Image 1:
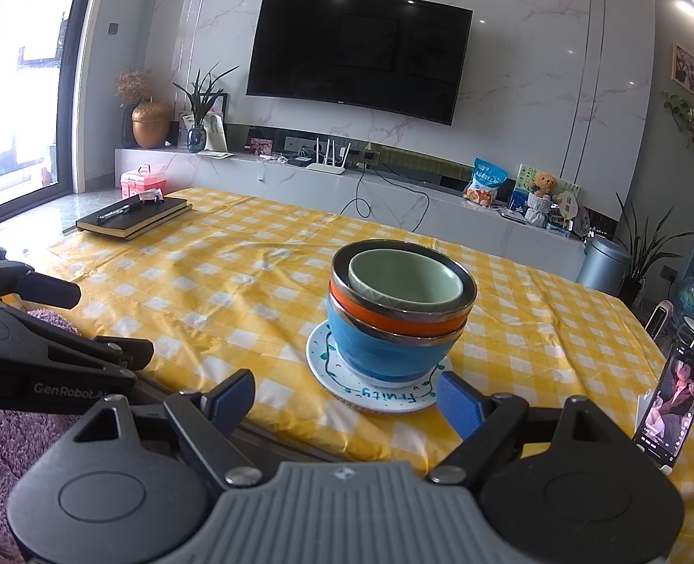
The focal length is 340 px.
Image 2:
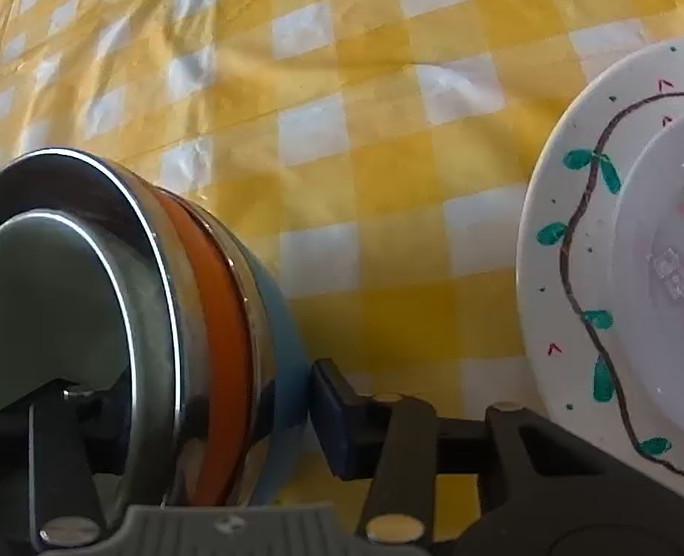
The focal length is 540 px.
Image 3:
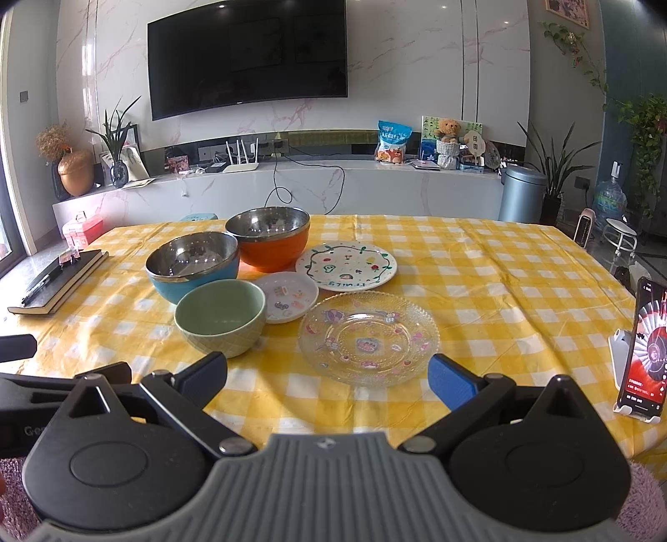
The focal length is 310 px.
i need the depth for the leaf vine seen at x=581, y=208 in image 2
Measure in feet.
~0.5 ft.
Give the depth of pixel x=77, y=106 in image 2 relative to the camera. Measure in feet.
~1.0 ft.
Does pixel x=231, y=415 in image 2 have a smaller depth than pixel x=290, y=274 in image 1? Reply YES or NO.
YES.
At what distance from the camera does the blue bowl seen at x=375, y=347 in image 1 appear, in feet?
~0.9 ft.
